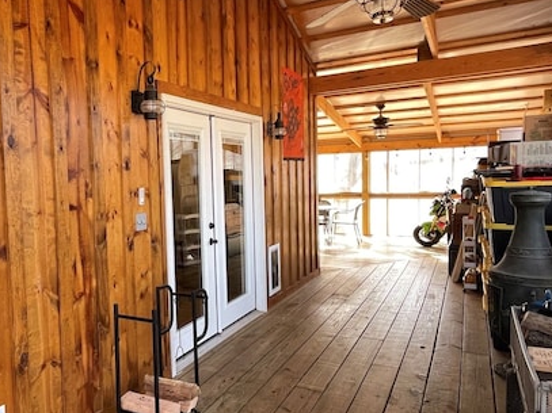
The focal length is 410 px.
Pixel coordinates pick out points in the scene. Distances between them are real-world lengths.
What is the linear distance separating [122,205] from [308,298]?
2.93 meters

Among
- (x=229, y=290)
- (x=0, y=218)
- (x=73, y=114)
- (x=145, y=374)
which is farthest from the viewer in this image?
(x=229, y=290)

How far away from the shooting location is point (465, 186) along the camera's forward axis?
589 centimetres

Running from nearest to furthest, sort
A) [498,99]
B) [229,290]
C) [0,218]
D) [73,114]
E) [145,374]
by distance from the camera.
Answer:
1. [0,218]
2. [73,114]
3. [145,374]
4. [229,290]
5. [498,99]

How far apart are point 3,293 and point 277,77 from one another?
3840 millimetres

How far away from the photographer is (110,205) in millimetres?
2595

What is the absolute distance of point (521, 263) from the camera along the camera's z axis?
2.63 m

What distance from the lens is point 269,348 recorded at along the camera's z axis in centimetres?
358

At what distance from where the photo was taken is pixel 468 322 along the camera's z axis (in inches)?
159

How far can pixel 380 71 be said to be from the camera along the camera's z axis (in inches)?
226

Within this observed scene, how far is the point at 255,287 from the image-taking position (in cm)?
452

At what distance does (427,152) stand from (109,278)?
9318 mm

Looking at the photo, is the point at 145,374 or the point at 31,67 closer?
the point at 31,67

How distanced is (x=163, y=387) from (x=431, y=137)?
911 cm

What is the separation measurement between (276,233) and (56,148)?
2975 mm

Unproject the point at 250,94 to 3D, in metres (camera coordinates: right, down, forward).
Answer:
(-0.27, -1.19, 4.36)

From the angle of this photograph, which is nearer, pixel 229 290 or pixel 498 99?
pixel 229 290

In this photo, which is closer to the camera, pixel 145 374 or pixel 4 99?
pixel 4 99

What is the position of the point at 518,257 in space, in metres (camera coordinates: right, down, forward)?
(1.58, 0.33, 2.65)

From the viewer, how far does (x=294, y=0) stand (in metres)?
5.06

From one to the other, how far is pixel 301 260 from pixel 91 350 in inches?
138

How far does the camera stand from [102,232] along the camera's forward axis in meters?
2.54

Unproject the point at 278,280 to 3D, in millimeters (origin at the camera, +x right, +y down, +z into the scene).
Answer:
(39, 887, 4954)
